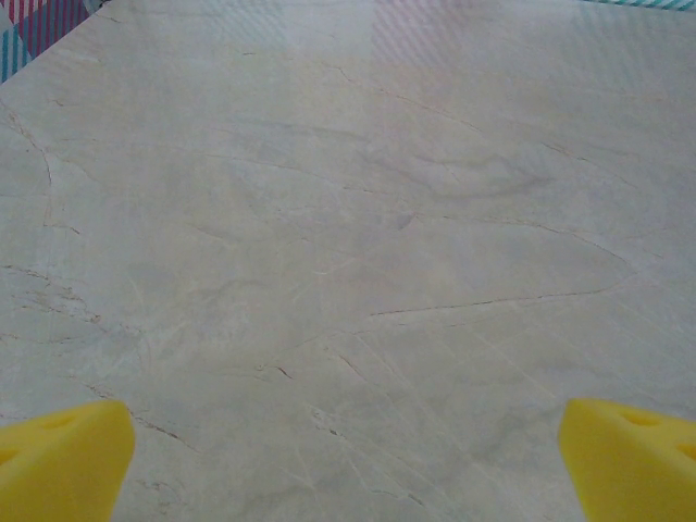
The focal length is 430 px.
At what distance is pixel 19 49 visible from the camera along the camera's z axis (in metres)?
0.34

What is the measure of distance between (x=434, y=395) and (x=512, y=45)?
272 mm

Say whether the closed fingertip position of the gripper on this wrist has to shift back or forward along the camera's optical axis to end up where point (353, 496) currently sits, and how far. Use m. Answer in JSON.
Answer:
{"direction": "forward", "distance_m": 0.037}

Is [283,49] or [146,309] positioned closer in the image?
[146,309]

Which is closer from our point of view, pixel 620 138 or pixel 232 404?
pixel 232 404

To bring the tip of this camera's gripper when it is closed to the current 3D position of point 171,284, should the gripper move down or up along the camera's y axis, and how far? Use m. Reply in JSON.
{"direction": "up", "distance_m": 0.026}

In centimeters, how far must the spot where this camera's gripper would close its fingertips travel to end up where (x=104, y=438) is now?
4.9

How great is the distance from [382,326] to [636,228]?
135 millimetres

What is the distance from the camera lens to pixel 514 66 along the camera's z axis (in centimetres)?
28.7

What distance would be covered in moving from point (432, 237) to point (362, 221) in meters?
0.03

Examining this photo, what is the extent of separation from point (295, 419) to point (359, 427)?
0.071 feet

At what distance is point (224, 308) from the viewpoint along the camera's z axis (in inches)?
6.66

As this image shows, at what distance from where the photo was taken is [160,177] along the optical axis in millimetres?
213

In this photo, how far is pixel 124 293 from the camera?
0.564ft

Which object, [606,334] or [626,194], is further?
[626,194]

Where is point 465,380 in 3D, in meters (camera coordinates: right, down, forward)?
(0.045, 0.042, 0.153)

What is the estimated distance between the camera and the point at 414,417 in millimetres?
145

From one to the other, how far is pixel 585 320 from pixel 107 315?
0.19 m

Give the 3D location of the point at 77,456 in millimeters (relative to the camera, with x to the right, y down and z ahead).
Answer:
(-47, 35, 76)

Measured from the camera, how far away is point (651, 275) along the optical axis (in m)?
0.18

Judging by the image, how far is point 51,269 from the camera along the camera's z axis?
0.585 feet

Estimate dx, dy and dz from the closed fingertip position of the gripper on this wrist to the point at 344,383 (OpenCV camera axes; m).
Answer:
(0.000, 0.008, 0.059)

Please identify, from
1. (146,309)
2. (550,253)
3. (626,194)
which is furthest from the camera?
(626,194)

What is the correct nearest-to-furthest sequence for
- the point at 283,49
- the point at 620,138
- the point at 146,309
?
1. the point at 146,309
2. the point at 620,138
3. the point at 283,49

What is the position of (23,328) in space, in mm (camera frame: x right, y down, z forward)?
(-122, 25, 161)

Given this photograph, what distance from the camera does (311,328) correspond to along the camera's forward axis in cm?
16.4

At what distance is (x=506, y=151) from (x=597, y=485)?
0.613 feet
